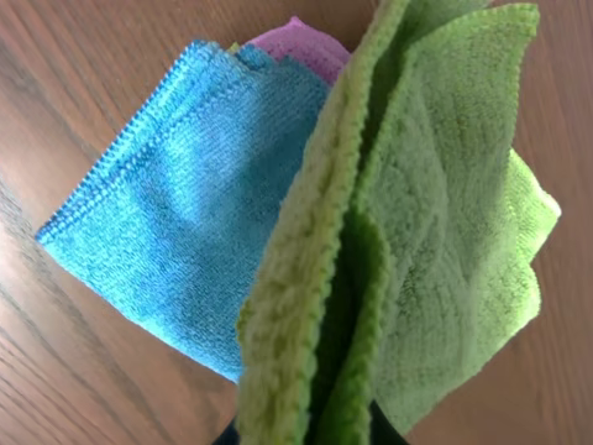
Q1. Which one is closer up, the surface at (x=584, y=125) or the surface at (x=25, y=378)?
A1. The surface at (x=25, y=378).

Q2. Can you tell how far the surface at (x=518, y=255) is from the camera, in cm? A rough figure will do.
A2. About 18 centimetres.

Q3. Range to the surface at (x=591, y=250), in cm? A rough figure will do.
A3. About 39 centimetres.

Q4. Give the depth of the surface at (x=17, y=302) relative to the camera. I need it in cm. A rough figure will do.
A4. About 20 centimetres.

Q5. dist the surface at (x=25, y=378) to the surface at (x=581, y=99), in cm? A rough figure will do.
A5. About 46 centimetres.

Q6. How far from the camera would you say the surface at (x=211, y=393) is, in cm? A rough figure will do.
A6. About 26 centimetres.

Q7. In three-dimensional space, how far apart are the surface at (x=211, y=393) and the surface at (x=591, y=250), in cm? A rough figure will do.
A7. About 38 centimetres.

